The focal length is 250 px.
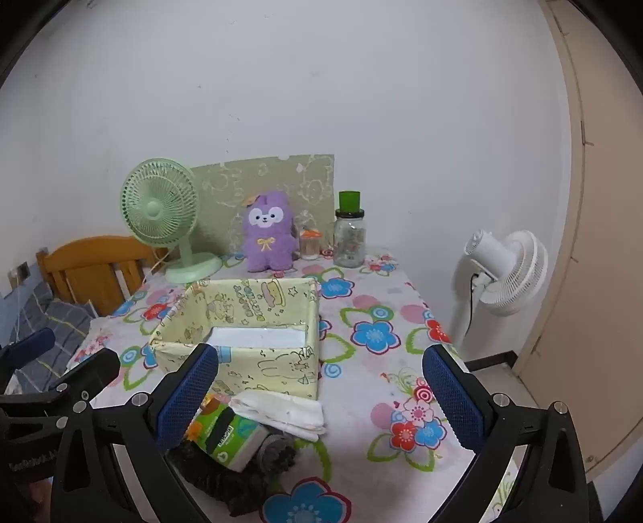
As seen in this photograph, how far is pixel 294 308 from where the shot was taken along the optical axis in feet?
1.218

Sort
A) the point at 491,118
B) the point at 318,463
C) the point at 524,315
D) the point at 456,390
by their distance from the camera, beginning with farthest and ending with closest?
the point at 524,315 → the point at 491,118 → the point at 318,463 → the point at 456,390

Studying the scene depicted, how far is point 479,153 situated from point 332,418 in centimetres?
84.1

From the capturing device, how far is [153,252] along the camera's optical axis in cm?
67.7

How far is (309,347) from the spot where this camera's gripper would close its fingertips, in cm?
10.8

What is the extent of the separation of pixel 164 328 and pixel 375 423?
0.279 metres

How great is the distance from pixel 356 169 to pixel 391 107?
22.3 centimetres

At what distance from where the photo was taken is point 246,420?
0.614ft

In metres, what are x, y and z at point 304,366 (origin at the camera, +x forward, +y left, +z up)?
(0.235, 0.015, -0.091)

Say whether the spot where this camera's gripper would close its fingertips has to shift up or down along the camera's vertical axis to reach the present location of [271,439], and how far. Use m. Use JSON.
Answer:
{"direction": "down", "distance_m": 0.114}

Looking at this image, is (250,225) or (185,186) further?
(250,225)

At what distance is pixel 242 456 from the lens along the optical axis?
0.527ft

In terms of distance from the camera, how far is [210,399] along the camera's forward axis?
0.712 ft

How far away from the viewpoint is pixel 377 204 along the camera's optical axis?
27.24 inches

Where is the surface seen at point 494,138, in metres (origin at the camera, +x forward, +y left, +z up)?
(0.586, -0.592, 0.463)

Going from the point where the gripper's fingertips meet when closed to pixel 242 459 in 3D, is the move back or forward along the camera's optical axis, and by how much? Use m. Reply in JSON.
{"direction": "forward", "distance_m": 0.031}

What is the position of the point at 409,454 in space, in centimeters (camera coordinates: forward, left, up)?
(20.0, -9.5, -18.9)

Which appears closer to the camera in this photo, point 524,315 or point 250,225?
point 250,225

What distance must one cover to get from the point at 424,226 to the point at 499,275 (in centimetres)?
28.5

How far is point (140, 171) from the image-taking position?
0.405 metres

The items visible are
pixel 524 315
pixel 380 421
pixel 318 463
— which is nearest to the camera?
pixel 318 463

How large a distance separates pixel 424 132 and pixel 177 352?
77.7cm

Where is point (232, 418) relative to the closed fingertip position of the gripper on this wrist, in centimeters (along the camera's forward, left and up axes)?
(6.3, 8.1, -9.5)

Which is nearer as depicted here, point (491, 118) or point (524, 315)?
point (491, 118)

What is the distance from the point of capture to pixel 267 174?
0.643 meters

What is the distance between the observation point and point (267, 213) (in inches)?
24.04

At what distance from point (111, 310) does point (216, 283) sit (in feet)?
2.810
